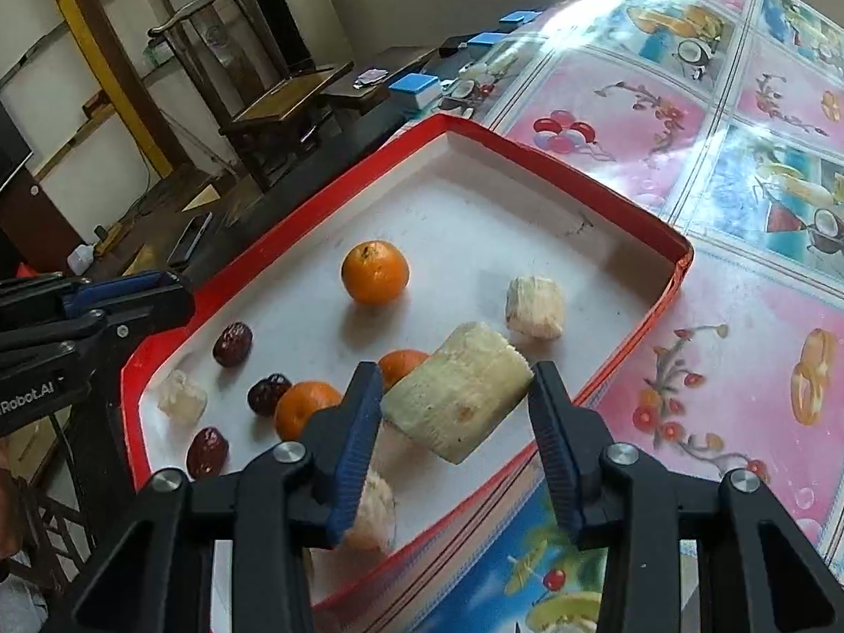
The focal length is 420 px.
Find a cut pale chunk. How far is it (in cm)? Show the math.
Pixel: (448, 405)
Edge pixels: (412, 440), (508, 343)
Span in pixels = √((508 − 412)² + (440 − 343)²) = 136 px
Actual span ≈ 3.6 cm
Distance = focal length × actual span ÷ span in pixels = 420 × 3.6 ÷ 136 = 11.1 cm
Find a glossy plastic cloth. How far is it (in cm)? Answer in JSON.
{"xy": [682, 79], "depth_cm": 28.7}
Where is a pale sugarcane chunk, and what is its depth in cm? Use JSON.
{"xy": [181, 399], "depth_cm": 20.2}
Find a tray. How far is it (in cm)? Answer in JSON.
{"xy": [479, 210], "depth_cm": 26.1}
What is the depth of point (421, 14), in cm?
150.5
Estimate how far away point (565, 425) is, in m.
0.09
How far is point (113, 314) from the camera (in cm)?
12.7
